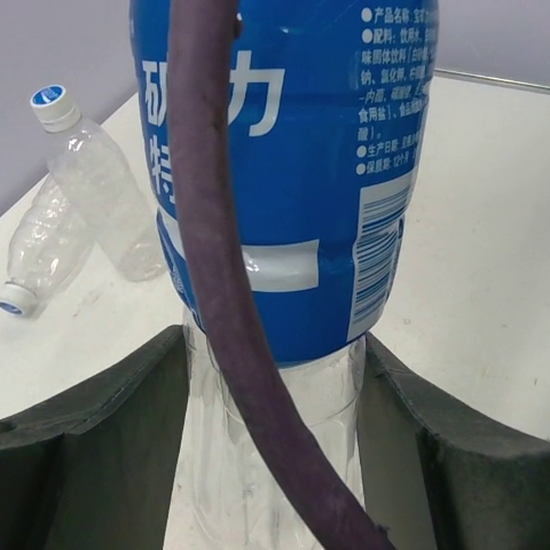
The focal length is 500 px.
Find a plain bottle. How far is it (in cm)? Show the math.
Location: (86, 159)
Edges: (71, 201), (127, 164)
Size in pixels = √((127 − 71)² + (201 − 164)²) = 67 px
Real size ≈ 6.0 cm
Depth = focal length × real size ÷ size in pixels = 500 × 6.0 ÷ 67 = 44.8 cm
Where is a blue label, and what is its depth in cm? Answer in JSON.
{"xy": [332, 57], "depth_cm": 7.0}
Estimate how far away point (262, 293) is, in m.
0.088
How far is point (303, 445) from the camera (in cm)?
8.0
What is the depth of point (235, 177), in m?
0.078
